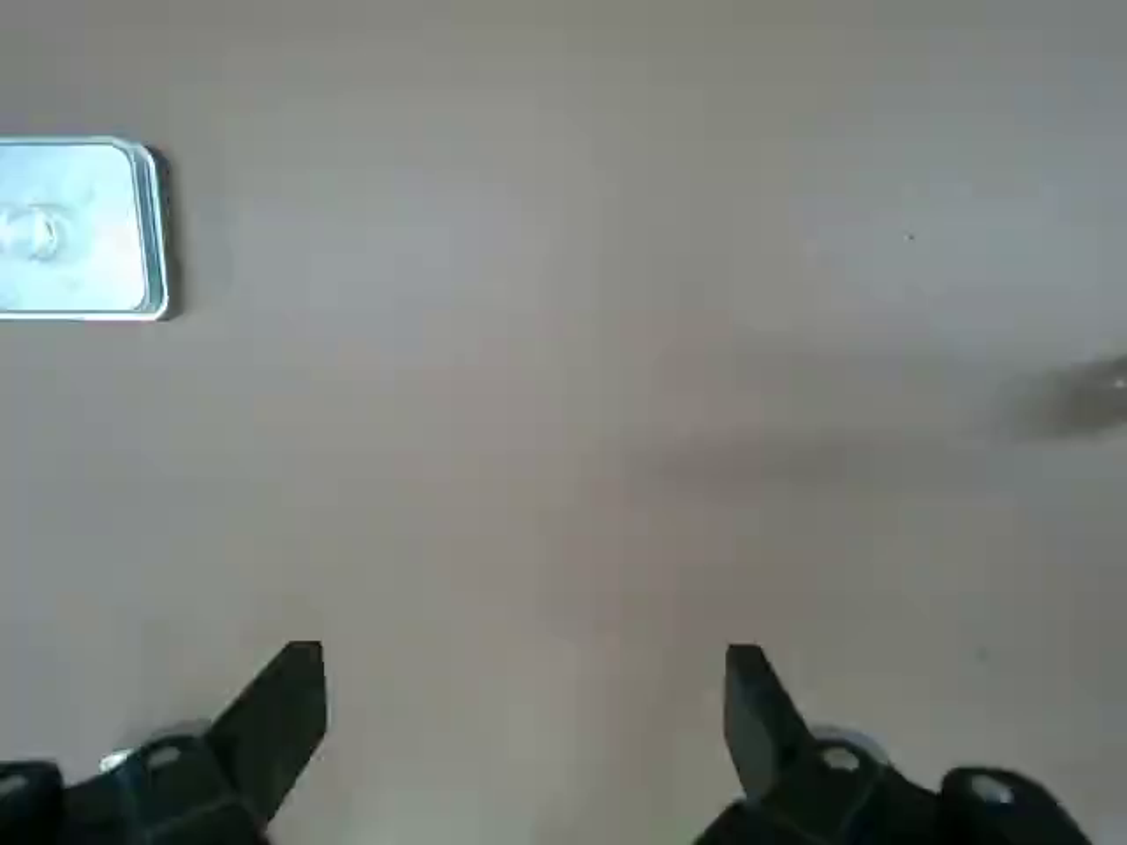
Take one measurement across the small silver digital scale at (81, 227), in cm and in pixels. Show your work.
Actual size: about 15.8 cm
Edge pixels: (86, 138), (86, 319)
Apparent size = 319 - 138 = 181 px
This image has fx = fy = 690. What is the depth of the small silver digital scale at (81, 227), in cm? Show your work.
Distance = focal length * actual size / apparent size = 690 * 15.8 / 181 = 60.2 cm
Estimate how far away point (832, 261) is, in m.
0.597
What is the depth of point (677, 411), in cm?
62.8
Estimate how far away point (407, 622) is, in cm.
67.8
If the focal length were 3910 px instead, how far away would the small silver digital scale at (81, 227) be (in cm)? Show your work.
Distance = focal length * actual size / apparent size = 3910 * 15.8 / 181 = 341.3 cm
